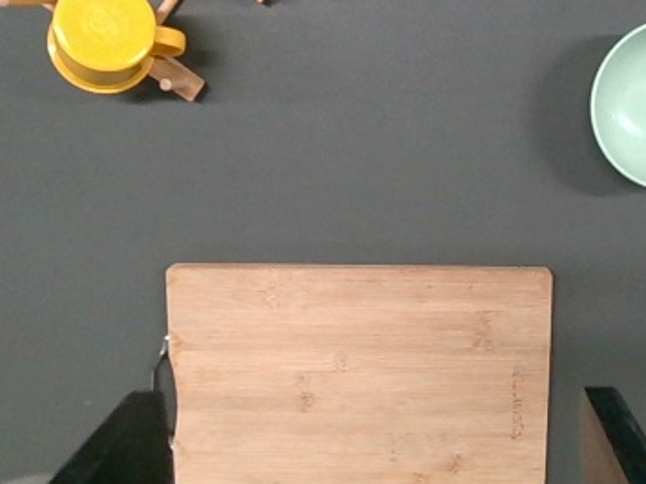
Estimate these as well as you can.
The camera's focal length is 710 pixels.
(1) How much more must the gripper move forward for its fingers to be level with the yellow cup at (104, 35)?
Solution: 33.6 cm ahead.
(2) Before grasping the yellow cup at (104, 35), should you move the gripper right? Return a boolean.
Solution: False
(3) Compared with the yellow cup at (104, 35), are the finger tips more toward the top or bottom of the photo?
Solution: The finger tips are nearer the bottom of the photo than the yellow cup at (104, 35).
